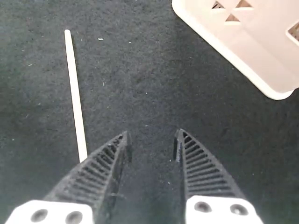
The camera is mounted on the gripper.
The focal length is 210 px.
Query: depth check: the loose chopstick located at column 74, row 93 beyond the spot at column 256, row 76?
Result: nope
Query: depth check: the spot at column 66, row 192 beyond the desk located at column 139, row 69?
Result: nope
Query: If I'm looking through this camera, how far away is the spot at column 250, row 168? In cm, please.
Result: 17.2 centimetres
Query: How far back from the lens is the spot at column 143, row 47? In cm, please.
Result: 18.8 centimetres
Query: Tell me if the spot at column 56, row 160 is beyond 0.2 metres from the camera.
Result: nope
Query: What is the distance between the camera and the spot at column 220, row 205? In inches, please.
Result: 3.0 inches
